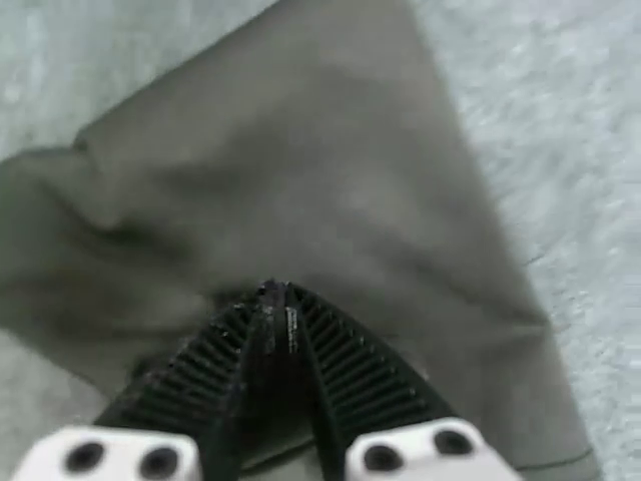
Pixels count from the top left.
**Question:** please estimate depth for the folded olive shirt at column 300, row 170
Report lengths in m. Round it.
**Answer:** 0.14 m.

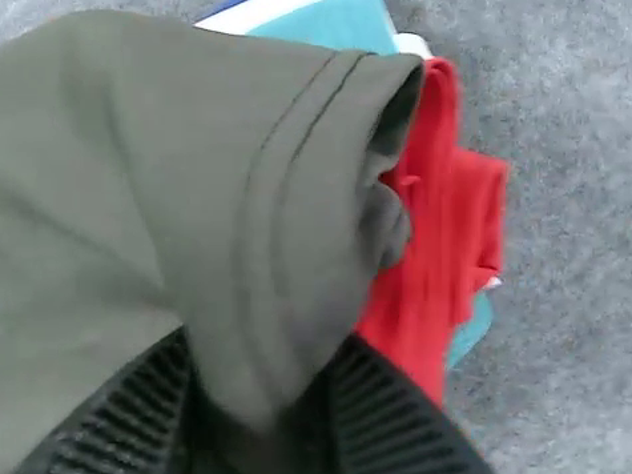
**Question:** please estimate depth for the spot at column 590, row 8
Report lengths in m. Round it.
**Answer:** 0.27 m.

